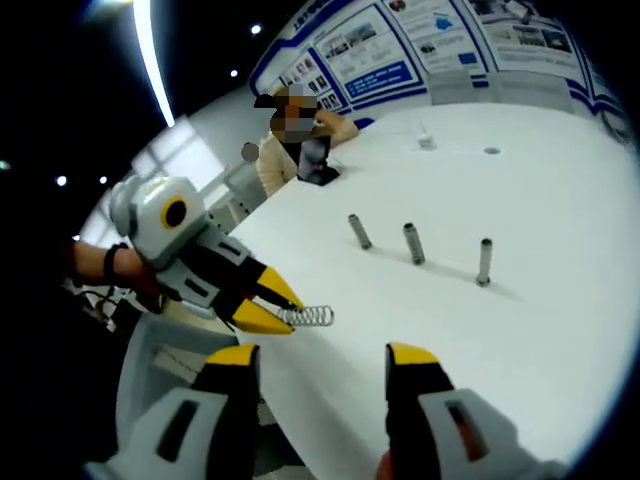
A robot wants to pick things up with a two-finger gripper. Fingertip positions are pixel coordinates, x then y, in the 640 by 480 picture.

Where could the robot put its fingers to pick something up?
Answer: [[397, 244], [432, 248]]

